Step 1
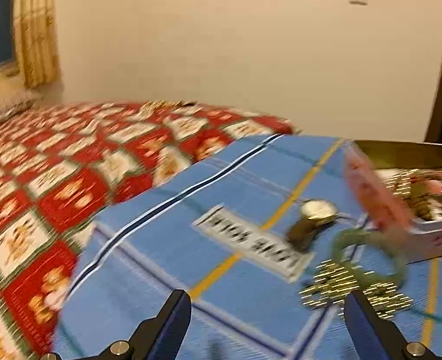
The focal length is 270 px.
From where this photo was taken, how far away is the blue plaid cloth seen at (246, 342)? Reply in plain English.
In camera coordinates, the blue plaid cloth seen at (246, 342) has a depth of 5.5 inches.

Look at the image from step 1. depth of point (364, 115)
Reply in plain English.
Along the camera's viewing axis, point (364, 115) is 47.8 inches out.

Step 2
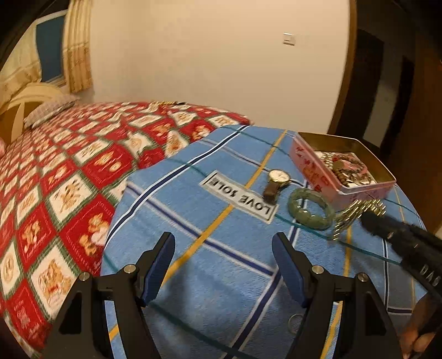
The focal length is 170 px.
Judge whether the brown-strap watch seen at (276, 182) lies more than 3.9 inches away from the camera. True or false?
True.

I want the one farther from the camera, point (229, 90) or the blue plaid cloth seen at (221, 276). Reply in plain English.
Looking at point (229, 90) and the blue plaid cloth seen at (221, 276), the one further back is point (229, 90).

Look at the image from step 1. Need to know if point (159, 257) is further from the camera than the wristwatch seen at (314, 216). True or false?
False.

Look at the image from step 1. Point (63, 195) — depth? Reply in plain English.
Measured from the camera, point (63, 195) is 12.4 inches away.

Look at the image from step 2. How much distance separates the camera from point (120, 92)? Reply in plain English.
As far as I can tell, point (120, 92) is 65.0 inches from the camera.

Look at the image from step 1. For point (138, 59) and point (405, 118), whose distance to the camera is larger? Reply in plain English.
Between point (138, 59) and point (405, 118), the object deeper in the scene is point (138, 59).

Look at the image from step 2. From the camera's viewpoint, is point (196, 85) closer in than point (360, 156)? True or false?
False.

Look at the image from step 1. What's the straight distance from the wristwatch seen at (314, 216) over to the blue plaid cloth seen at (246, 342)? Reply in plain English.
The Euclidean distance from the wristwatch seen at (314, 216) to the blue plaid cloth seen at (246, 342) measures 5.4 inches.

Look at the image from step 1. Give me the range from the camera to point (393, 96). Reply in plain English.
The photo places point (393, 96) at a depth of 42.9 inches.

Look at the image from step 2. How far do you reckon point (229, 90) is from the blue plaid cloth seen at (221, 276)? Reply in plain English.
The real-world distance between point (229, 90) and the blue plaid cloth seen at (221, 276) is approximately 57.5 inches.

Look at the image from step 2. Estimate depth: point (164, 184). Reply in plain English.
The camera sees point (164, 184) at a depth of 7.7 inches.

